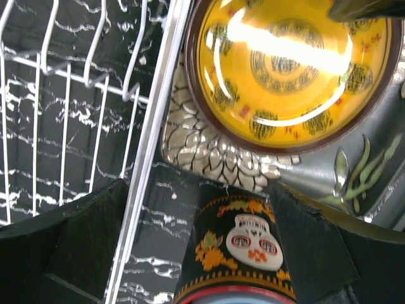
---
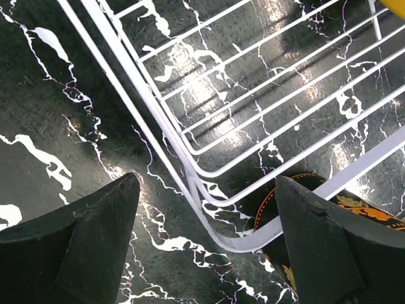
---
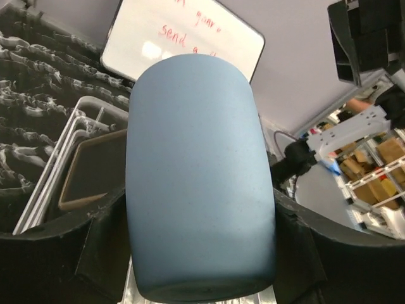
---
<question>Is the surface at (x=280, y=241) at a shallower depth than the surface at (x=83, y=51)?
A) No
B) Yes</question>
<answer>B</answer>
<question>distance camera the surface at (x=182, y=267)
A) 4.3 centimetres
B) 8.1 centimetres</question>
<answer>B</answer>
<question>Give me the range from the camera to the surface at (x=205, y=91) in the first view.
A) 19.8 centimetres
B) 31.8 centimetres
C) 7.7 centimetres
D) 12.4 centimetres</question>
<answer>A</answer>
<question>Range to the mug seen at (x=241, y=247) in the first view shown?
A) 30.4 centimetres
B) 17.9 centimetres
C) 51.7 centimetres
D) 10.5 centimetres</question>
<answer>B</answer>
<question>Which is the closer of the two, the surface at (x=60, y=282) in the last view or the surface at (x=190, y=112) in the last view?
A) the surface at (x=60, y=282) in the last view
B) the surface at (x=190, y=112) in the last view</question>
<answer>A</answer>
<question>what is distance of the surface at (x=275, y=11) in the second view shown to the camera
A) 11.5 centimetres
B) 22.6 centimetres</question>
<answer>B</answer>
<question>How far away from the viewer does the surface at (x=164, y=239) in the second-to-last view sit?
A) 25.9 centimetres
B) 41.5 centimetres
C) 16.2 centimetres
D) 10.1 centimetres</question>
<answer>A</answer>
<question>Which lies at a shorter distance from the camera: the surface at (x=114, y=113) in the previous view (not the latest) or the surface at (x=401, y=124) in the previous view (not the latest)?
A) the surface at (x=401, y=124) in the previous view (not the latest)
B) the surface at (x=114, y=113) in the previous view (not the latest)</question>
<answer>B</answer>
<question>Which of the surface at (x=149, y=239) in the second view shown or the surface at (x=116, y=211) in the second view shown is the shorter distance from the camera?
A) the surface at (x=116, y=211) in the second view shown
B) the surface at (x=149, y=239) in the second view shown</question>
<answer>A</answer>
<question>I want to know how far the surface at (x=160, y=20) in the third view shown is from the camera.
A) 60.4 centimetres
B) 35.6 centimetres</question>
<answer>A</answer>
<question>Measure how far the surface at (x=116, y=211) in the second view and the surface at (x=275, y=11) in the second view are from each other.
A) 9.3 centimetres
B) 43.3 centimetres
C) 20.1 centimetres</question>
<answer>C</answer>
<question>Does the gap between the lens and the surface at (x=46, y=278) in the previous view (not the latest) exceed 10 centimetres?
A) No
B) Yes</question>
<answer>A</answer>
